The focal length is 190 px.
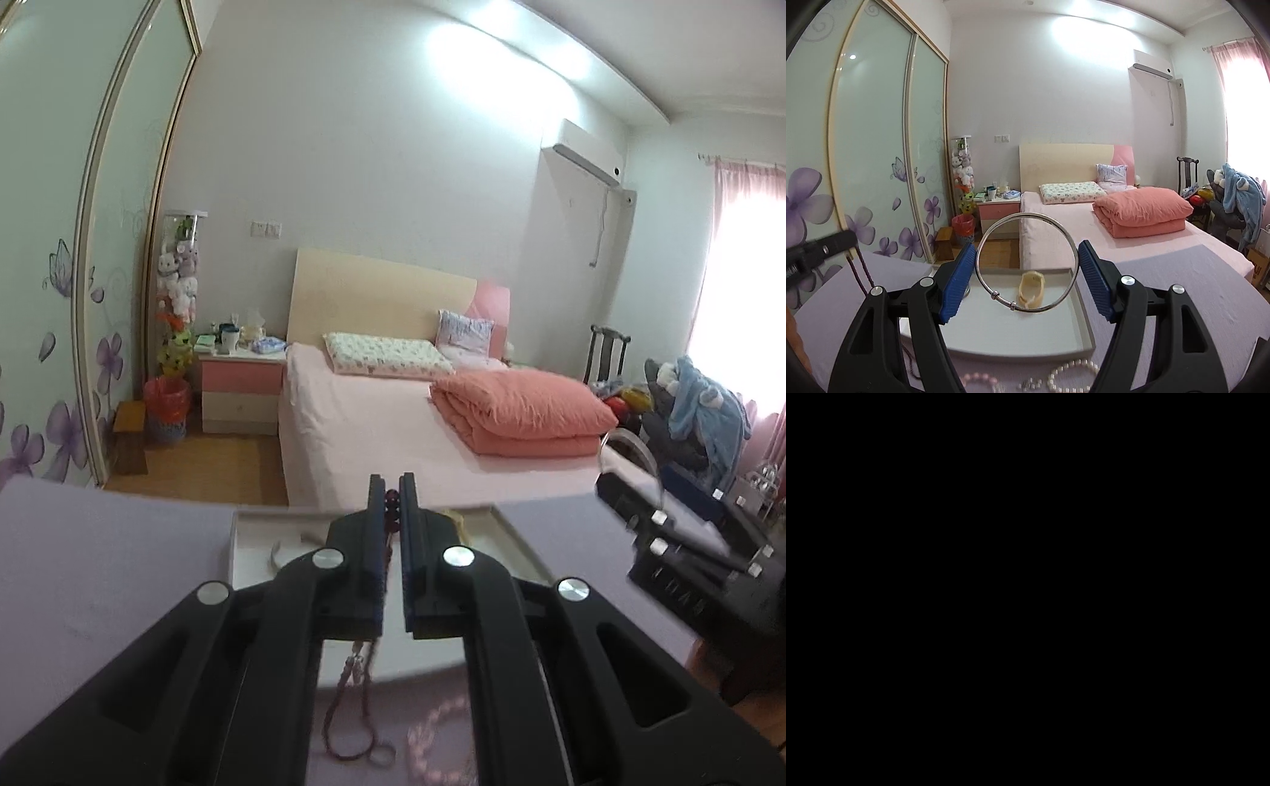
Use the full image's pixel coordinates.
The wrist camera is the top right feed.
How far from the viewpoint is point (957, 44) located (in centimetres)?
175.5

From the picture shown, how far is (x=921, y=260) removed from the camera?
141.5 cm

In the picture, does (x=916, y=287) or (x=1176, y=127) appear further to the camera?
(x=1176, y=127)

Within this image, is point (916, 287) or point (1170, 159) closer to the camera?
point (916, 287)

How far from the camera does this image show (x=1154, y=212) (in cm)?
101.7

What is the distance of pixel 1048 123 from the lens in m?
2.089

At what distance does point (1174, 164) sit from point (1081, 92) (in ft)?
6.004

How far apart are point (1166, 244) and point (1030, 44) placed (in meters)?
2.578

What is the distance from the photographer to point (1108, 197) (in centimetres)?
132.3

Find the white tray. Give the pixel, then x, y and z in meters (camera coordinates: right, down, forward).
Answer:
(1084, 321), at (0.090, 0.198, 0.240)

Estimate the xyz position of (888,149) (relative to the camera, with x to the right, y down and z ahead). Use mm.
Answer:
(-999, -333, 1039)

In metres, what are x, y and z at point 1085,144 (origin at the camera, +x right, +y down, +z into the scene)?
(0.690, -0.616, 2.106)

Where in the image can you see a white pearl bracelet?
(1073, 372)

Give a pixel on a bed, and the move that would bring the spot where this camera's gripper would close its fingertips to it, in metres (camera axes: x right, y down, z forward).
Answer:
[1114,249], offset (0.512, 0.278, 0.866)

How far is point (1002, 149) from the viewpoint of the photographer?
2.150 metres

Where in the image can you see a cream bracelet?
(1032, 290)

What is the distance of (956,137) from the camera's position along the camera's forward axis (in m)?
1.979

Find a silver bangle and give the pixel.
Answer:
[983,243]

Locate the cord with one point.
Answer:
[863,272]

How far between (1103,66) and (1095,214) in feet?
6.479

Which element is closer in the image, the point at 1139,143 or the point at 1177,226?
the point at 1177,226

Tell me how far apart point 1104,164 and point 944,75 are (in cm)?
229.1

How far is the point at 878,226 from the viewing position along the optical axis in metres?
0.914
